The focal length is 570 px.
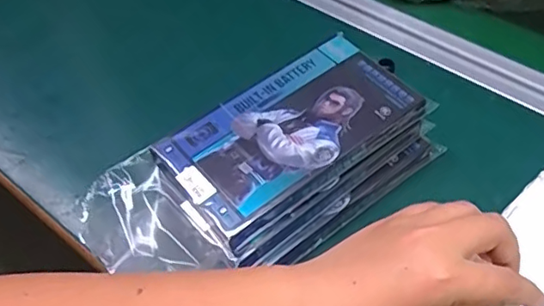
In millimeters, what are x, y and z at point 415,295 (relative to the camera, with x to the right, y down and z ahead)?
(70, 69, 266)

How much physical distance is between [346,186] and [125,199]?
14.7cm

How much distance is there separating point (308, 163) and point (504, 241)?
12.7 cm

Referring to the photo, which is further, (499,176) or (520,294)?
(499,176)

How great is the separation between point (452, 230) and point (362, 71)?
0.512 feet

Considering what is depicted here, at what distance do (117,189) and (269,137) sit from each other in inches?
4.16

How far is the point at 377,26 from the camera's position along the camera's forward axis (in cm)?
52.3

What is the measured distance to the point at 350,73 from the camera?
0.40 meters

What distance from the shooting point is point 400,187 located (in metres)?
0.40

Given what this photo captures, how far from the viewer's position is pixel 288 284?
29.0 centimetres

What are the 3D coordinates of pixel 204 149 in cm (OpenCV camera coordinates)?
(-4.4, -0.1, 37.8)

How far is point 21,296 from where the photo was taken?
0.30 m

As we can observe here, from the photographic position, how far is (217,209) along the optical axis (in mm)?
349

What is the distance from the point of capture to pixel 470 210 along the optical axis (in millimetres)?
300

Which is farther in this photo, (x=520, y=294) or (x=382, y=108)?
(x=382, y=108)

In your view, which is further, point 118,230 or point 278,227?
point 118,230

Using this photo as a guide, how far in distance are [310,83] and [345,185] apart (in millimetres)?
80

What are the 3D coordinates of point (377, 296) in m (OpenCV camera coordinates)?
(0.052, 0.071, 0.270)

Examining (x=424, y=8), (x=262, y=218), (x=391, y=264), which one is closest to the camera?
(x=391, y=264)

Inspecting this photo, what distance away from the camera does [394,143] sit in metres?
0.38

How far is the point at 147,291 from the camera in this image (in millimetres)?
294

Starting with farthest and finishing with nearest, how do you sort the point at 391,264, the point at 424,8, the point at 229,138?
the point at 424,8 > the point at 229,138 > the point at 391,264

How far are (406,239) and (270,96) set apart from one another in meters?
0.16
